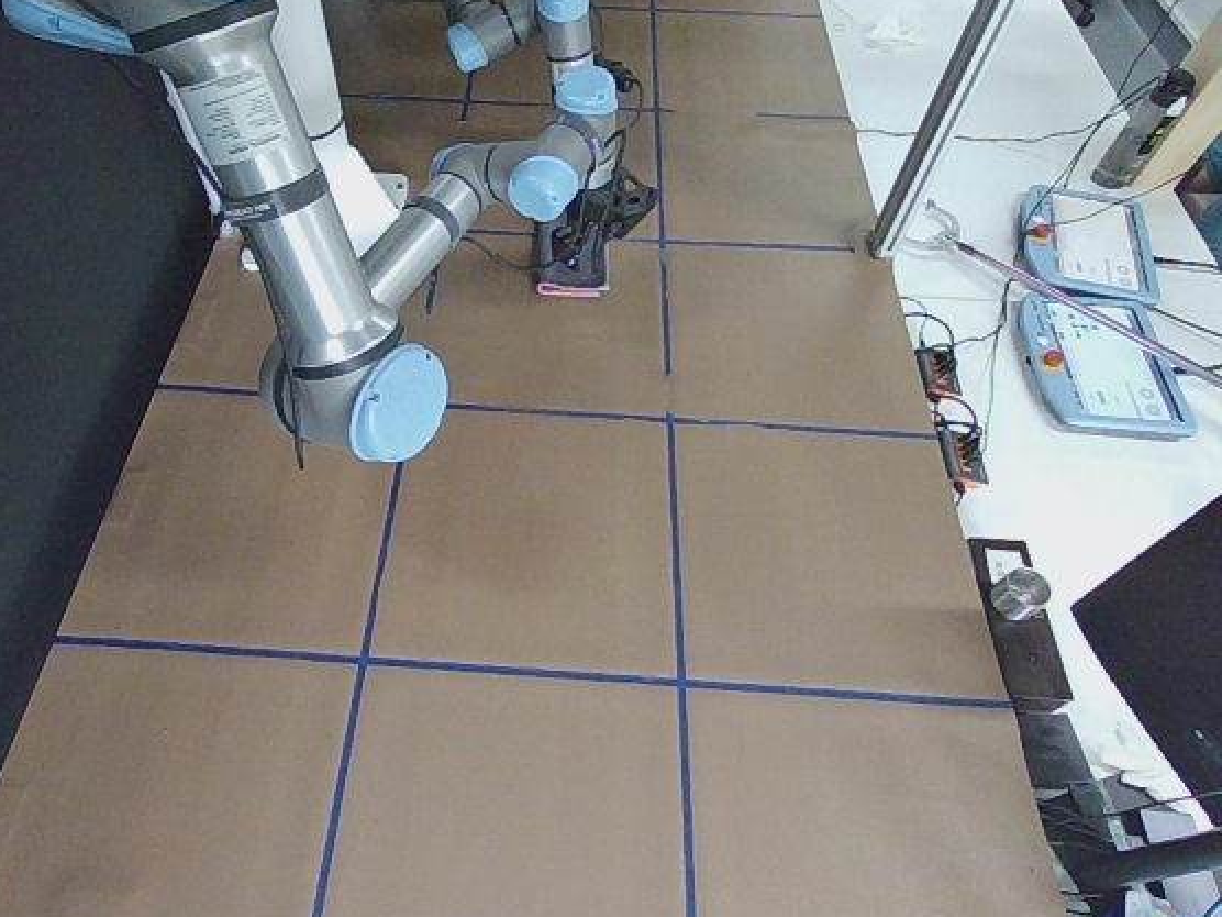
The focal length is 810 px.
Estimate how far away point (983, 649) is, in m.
1.032
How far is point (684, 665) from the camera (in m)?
1.017
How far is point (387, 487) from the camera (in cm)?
116.4
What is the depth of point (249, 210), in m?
0.672
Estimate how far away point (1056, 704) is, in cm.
105.7
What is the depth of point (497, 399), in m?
1.255
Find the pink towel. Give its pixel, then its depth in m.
(548, 289), 1.390 m
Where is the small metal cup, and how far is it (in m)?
(1018, 594), 1.081 m
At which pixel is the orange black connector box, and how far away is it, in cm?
(937, 366), 137.8 cm
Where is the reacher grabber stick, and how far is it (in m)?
(950, 238), 1.594 m
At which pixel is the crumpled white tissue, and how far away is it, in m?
(886, 36), 2.037 m
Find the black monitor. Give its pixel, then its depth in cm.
(1152, 627), 89.0 cm
